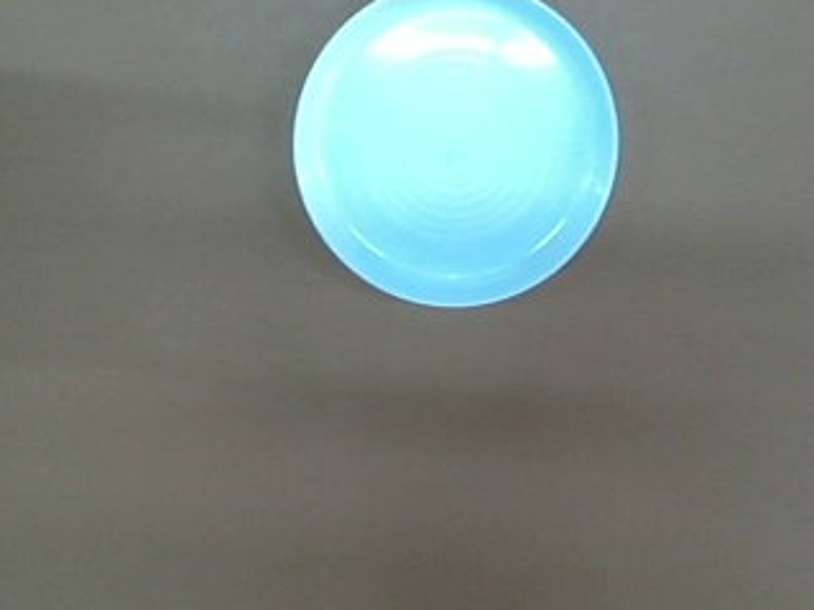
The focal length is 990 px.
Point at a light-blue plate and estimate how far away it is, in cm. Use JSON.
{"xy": [455, 116], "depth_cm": 57.2}
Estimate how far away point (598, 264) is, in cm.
59.5
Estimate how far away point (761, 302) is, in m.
0.59
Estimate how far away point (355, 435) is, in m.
0.63
